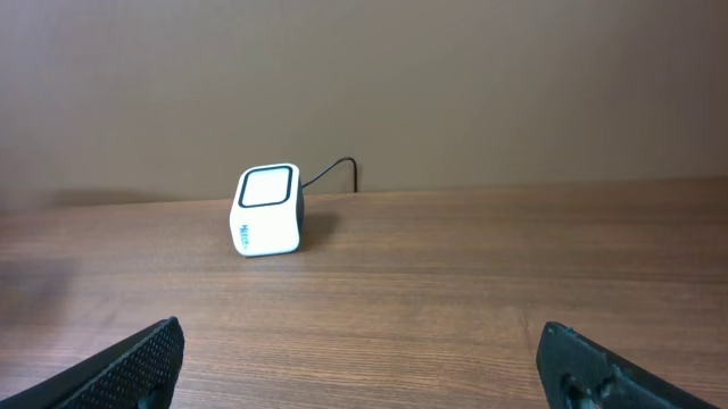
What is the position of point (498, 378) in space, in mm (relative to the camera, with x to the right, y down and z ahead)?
(109, 138, 289)

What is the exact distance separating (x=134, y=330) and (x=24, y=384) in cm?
9.4

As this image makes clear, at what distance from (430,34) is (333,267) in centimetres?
35.0

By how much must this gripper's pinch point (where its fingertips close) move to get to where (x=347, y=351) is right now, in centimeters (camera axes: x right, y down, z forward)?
(-1.1, 9.9, 23.8)

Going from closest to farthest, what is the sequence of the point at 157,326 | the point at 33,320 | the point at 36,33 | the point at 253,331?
1. the point at 157,326
2. the point at 253,331
3. the point at 33,320
4. the point at 36,33

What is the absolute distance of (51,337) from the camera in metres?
0.40

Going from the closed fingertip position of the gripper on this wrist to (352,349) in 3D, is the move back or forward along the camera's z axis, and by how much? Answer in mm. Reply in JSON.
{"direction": "forward", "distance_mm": 240}

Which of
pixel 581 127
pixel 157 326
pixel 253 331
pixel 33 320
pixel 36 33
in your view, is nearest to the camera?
pixel 157 326

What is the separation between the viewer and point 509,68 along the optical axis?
1.719ft

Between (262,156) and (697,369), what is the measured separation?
0.61 meters

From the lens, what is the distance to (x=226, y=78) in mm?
597

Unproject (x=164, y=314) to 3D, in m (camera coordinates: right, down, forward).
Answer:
(-0.220, 0.124, 0.412)

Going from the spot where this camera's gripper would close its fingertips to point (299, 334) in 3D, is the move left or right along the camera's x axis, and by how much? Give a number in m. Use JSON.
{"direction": "left", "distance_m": 0.059}

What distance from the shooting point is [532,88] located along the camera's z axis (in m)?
0.53

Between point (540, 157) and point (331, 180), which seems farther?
point (331, 180)

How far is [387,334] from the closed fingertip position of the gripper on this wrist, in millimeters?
267

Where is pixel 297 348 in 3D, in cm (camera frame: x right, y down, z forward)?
(-5.9, 13.5, 34.4)

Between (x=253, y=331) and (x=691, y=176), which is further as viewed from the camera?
(x=691, y=176)

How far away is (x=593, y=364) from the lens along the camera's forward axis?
73 mm

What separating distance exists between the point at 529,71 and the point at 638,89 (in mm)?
152

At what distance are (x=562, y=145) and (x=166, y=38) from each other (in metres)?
0.64

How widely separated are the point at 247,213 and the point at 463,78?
36.2cm

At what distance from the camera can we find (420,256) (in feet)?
1.49

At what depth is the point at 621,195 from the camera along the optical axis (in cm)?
52.5

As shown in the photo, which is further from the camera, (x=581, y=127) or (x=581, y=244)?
(x=581, y=127)

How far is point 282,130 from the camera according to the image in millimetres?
623

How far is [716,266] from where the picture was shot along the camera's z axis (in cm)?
37.2
